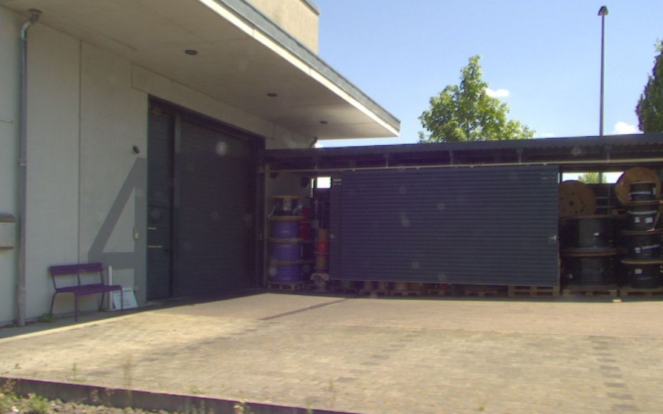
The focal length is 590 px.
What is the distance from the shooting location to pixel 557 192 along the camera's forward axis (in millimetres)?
13562

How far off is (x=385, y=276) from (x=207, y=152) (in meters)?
5.42

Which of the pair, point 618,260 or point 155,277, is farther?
point 618,260

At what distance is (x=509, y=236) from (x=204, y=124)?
25.7 feet

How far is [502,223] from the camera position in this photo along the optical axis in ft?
46.0

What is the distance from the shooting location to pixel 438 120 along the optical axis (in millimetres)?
23243

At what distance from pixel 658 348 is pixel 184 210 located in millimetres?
10411

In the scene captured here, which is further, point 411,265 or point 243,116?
point 243,116

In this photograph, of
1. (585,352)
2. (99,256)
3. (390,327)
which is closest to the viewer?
(585,352)

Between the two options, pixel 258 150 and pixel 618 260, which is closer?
pixel 618 260

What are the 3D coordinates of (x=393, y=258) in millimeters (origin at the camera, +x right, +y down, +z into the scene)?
(1565, 1241, 14924)

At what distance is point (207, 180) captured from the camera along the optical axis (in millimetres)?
15093

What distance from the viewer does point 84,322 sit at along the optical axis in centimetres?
959

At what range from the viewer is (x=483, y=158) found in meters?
16.2

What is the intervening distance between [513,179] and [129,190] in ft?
28.1

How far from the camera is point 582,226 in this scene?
45.4ft

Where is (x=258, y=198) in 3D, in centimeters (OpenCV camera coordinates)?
(-202, -23, 1660)

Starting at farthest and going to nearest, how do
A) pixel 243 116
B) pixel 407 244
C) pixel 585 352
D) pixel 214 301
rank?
pixel 243 116 > pixel 407 244 > pixel 214 301 > pixel 585 352

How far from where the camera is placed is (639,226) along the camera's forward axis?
1338 cm

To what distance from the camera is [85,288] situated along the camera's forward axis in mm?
10344

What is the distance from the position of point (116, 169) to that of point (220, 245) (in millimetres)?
4572

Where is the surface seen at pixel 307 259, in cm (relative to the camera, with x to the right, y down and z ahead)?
(-72, 151, 1768)

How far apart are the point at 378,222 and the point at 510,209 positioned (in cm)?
328
